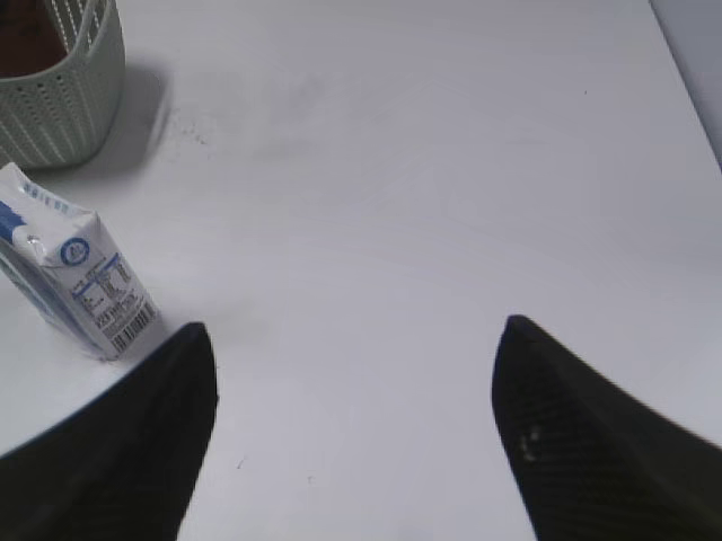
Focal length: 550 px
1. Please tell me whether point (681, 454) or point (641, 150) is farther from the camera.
point (641, 150)
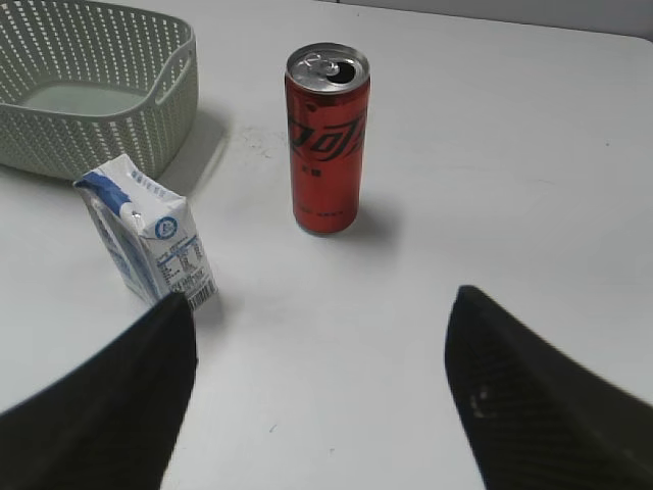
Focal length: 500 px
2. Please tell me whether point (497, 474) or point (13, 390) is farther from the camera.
point (13, 390)
